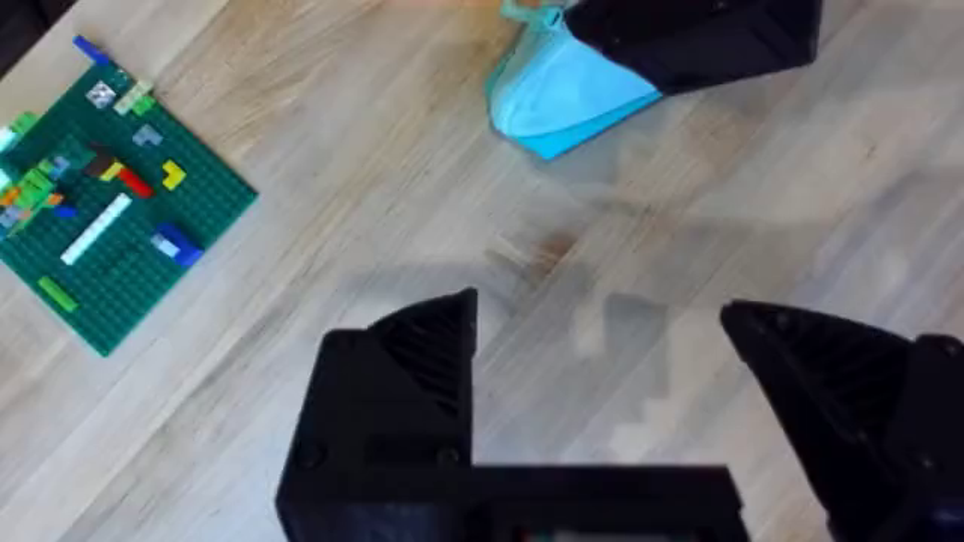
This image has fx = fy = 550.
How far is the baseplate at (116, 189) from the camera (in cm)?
39.6
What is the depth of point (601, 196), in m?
0.403
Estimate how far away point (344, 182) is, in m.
0.406
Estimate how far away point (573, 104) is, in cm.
36.4
